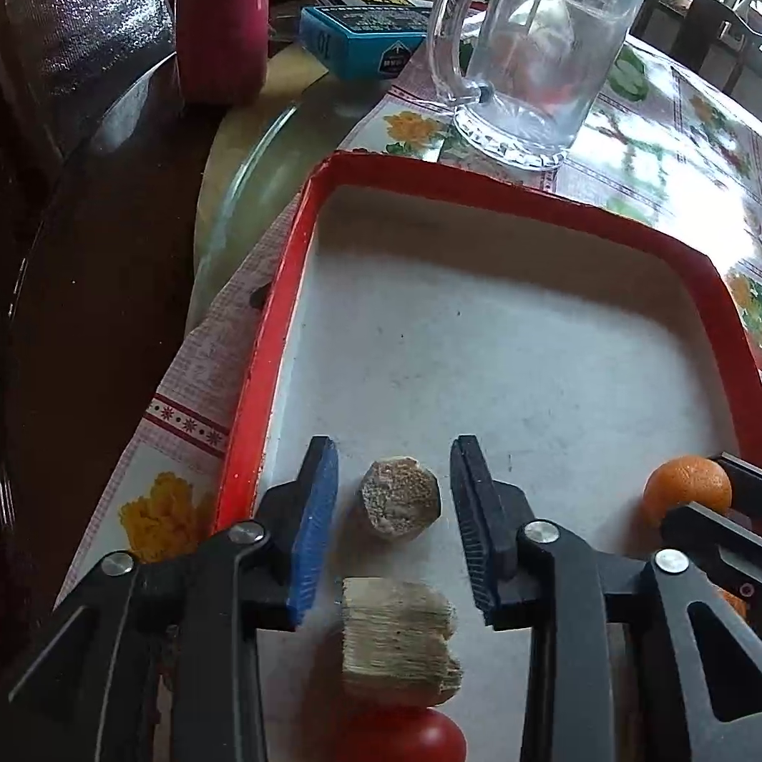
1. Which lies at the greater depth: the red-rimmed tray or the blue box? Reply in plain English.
Seen from the camera, of the red-rimmed tray and the blue box the further one is the blue box.
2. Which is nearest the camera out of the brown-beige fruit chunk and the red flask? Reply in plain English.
In this photo, of the brown-beige fruit chunk and the red flask, the one closer to the camera is the brown-beige fruit chunk.
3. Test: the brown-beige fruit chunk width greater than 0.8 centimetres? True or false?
true
